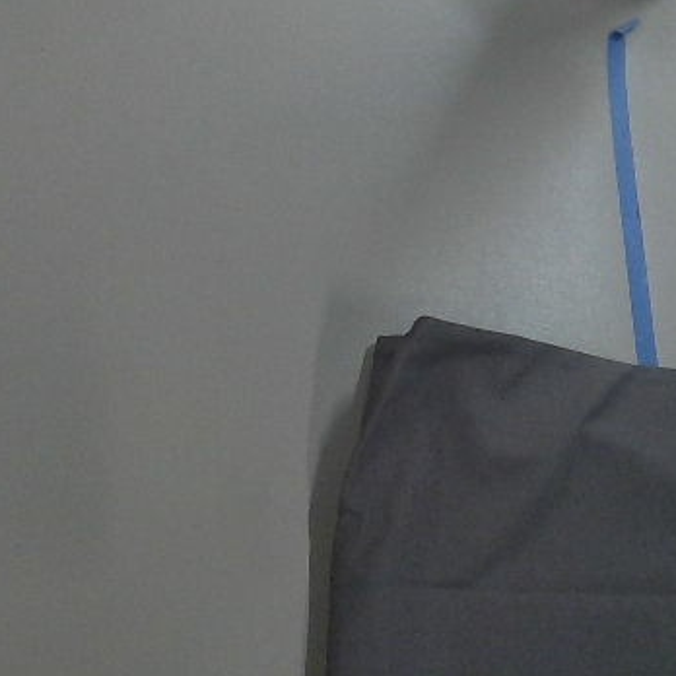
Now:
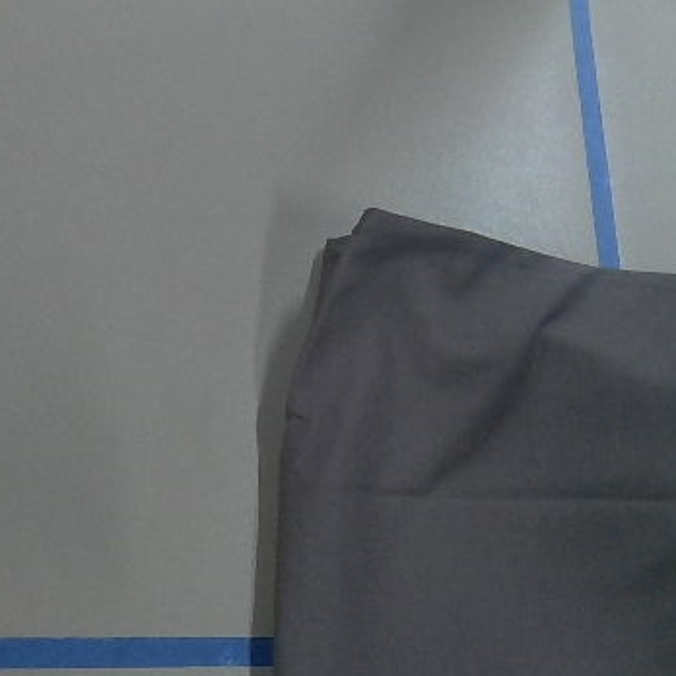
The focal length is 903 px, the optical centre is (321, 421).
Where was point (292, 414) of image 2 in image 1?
[344, 507]
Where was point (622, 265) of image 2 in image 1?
[660, 362]
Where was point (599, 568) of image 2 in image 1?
[636, 662]
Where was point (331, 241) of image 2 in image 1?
[381, 339]
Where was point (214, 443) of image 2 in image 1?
[269, 534]
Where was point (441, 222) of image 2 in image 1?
[487, 319]
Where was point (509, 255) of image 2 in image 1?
[552, 352]
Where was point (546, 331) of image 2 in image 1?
[588, 429]
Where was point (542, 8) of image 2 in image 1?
[585, 110]
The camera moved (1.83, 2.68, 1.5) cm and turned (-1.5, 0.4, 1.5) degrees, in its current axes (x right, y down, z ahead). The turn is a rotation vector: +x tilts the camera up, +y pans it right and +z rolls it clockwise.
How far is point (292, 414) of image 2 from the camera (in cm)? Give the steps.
Same point in image 1: (344, 507)
Lens distortion: small
With the camera's turn undone = (344, 507) rotated by (1.5, -0.4, -1.5) degrees = (340, 483)
Shift in y = 483 - 414 = 69 px
Pixels from centre = 483 - 421 = 62 px
Depth = (focal length * move down - pixels from centre * move ahead) / shift = (903 * 2.68 - 62 * 1.5) / 69 = (2420.04 - 93) / 69 = 2327.04 / 69 = 33.7 cm
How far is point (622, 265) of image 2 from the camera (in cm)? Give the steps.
Same point in image 1: (660, 362)
Lens distortion: small
With the camera's turn undone = (660, 362) rotated by (1.5, -0.4, -1.5) degrees = (652, 330)
Shift in y = 330 - 265 = 65 px
Pixels from centre = 330 - 421 = -91 px
Depth = (focal length * move down - pixels from centre * move ahead) / shift = (903 * 2.68 - (-91) * 1.5) / 65 = (2420.04 - (-136.5)) / 65 = 2556.54 / 65 = 39.3 cm
